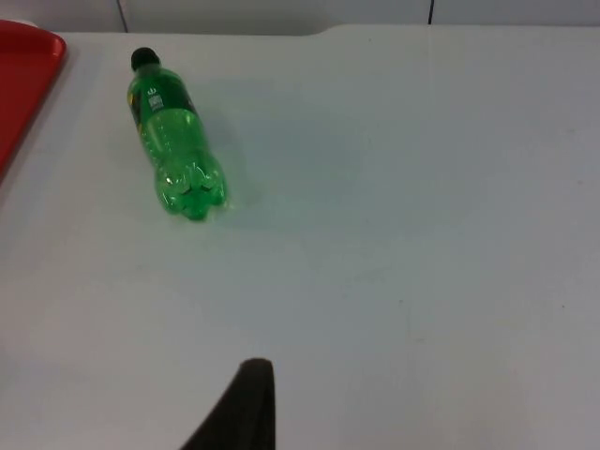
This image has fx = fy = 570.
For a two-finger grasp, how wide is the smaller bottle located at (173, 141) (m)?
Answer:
About 0.059 m.
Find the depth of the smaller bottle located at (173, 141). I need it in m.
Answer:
About 0.521 m.
